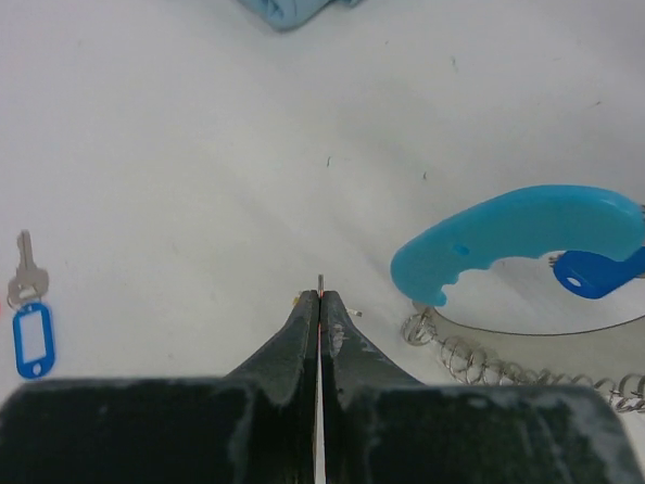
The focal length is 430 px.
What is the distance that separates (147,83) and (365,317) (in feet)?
0.839

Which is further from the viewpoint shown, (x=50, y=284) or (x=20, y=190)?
(x=20, y=190)

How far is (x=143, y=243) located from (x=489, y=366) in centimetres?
22.9

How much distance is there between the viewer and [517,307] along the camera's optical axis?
0.254 m

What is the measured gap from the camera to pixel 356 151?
305 mm

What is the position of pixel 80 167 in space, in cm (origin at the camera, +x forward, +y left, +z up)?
(31.0, 17.7, 5.4)

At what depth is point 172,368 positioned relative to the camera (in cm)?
24.8

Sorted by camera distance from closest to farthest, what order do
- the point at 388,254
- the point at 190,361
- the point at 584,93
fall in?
1. the point at 190,361
2. the point at 388,254
3. the point at 584,93

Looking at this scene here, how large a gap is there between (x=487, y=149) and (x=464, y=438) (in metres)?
0.302

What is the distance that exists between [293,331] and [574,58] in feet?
1.159

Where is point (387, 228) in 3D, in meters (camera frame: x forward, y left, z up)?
(0.279, -0.043, 0.009)

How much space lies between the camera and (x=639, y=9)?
352 millimetres

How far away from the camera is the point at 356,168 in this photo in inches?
11.76

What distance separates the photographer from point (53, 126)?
0.327 metres

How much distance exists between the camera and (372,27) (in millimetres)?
356

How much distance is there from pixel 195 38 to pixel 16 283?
0.236 meters

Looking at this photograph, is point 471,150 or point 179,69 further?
point 179,69

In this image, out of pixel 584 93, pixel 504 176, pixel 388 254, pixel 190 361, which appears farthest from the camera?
pixel 584 93

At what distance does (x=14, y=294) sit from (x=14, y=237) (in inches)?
1.69

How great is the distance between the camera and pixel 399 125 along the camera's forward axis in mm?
313

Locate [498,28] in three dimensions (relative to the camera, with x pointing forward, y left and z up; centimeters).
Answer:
(35.0, -14.7, 17.8)

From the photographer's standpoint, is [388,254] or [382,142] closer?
[388,254]

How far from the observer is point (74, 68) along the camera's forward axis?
0.351 m
